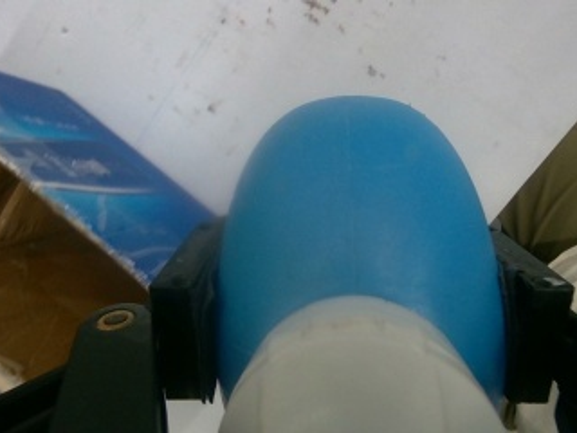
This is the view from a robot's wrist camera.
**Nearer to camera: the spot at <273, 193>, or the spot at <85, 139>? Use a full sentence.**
The nearer to the camera, of the spot at <273, 193> and the spot at <85, 139>, is the spot at <273, 193>.

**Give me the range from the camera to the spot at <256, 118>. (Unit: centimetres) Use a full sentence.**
The scene depth at the spot at <256, 118> is 35.3 cm.

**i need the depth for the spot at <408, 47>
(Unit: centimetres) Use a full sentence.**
The distance from the camera to the spot at <408, 47> is 33.0 cm.

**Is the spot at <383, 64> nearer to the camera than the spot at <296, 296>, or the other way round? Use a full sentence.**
Between the spot at <296, 296> and the spot at <383, 64>, the one more in the foreground is the spot at <296, 296>.

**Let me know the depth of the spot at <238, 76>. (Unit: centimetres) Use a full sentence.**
The camera is separated from the spot at <238, 76> by 35.1 cm.

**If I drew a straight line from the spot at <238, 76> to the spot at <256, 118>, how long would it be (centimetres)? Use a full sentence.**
The 3D distance between the spot at <238, 76> and the spot at <256, 118> comes to 4.0 cm.

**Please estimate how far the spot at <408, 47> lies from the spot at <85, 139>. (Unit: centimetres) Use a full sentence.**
distance from the spot at <408, 47> to the spot at <85, 139> is roughly 27.3 cm

